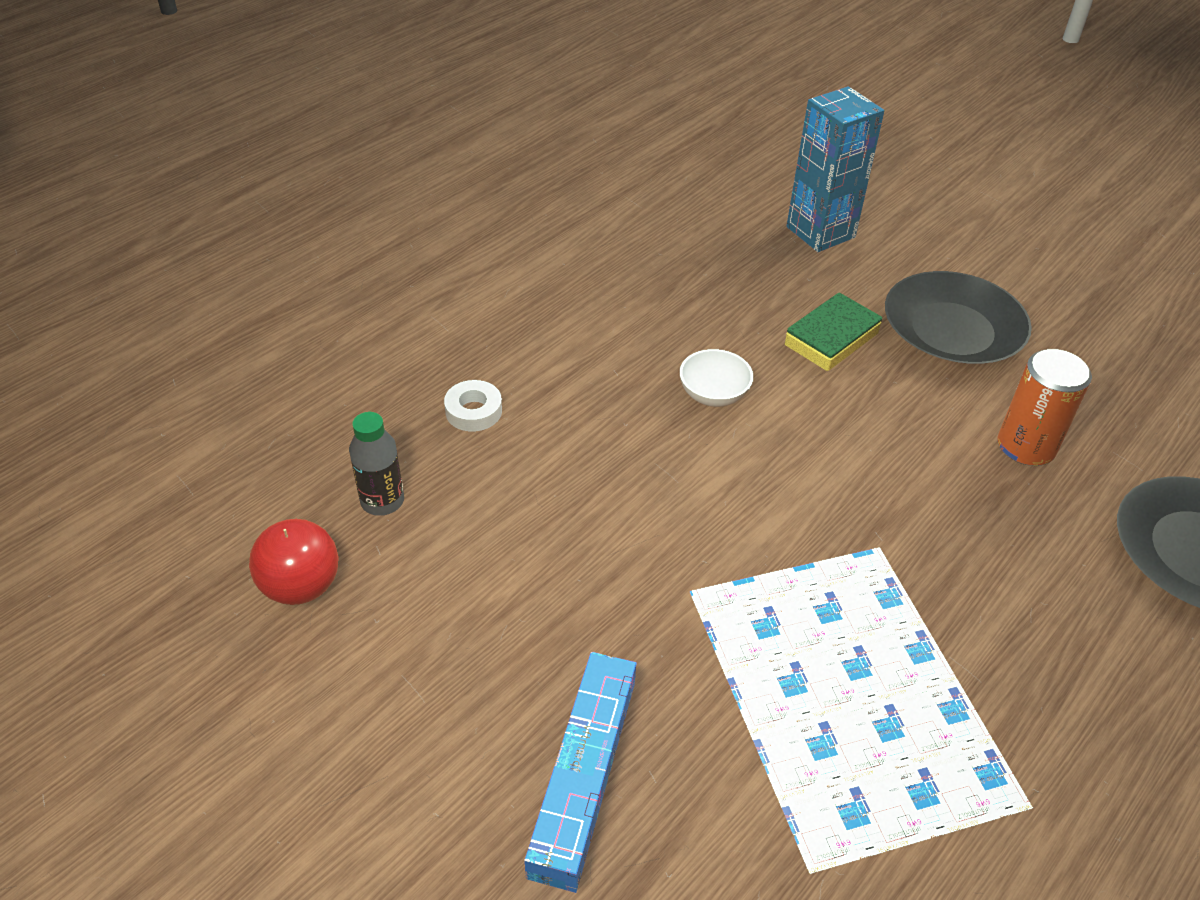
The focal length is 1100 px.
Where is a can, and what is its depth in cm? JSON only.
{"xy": [1043, 406], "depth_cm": 116.6}
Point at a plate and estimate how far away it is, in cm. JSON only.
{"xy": [958, 317], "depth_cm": 140.2}
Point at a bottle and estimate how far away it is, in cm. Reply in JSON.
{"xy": [375, 465], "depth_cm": 110.8}
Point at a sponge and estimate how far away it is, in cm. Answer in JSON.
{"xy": [833, 331], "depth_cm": 134.3}
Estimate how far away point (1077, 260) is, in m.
1.50
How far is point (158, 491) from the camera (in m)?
1.18
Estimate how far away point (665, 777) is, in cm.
96.6
